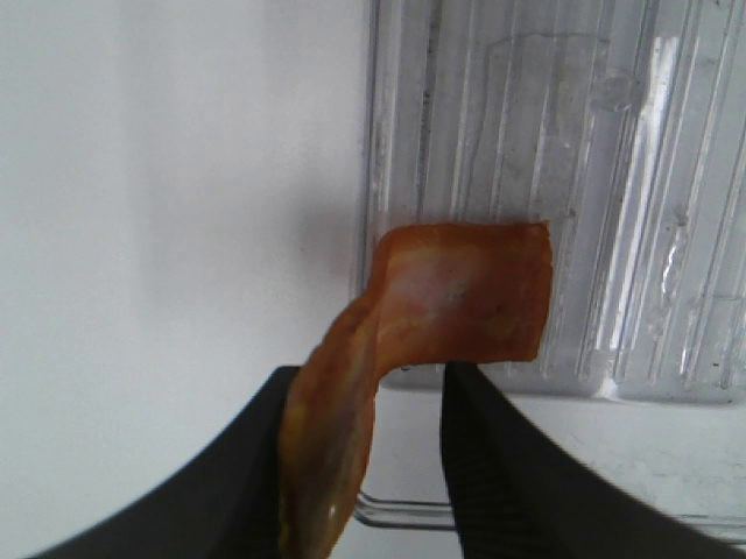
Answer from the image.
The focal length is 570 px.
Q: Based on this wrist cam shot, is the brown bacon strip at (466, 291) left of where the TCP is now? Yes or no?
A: No.
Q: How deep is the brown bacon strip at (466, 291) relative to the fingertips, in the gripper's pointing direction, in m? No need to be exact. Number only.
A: 0.05
